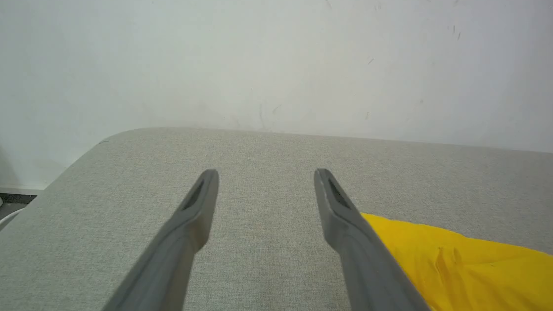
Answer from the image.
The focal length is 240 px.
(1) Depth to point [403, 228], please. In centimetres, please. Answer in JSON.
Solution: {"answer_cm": 25.7}
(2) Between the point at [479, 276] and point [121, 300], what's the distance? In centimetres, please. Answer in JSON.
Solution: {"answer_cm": 27.1}
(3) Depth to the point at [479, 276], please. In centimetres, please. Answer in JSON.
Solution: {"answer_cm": 21.0}
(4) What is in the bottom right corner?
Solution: It is a piece of bright yellow fabric.
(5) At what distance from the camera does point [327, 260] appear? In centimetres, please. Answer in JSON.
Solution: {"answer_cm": 22.8}
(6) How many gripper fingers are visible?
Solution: There are two gripper fingers visible.
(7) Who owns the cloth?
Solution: Can't tell from the photo.
